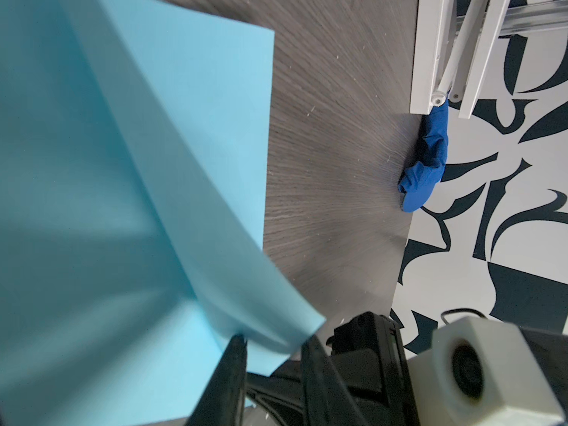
- The spot at x=390, y=147 — depth?
- Approx. 31.6 centimeters.
- Judging by depth only, is the spot at x=418, y=89 nearer to the viewer than the spot at x=299, y=201? True or false?
- False.
- What distance is there between the spot at x=183, y=371 and the spot at x=418, y=89?
- Approx. 37.6 centimeters.
